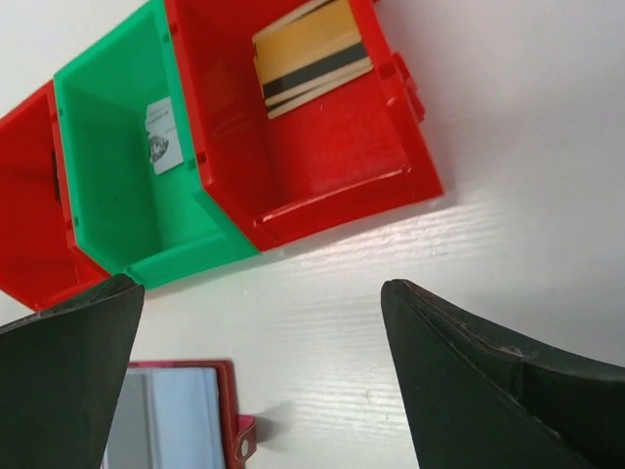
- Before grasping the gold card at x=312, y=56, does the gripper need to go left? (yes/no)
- No
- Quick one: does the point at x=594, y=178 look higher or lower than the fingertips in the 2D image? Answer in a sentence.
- In the 2D image, the point at x=594, y=178 appears higher than the fingertips.
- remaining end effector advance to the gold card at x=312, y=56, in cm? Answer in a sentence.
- Only counting the approach direction, the gold card at x=312, y=56 is forward of the fingertip plane by 20.3 cm.
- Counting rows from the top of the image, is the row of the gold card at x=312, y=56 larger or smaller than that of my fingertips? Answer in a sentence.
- The row number is smaller for the gold card at x=312, y=56.
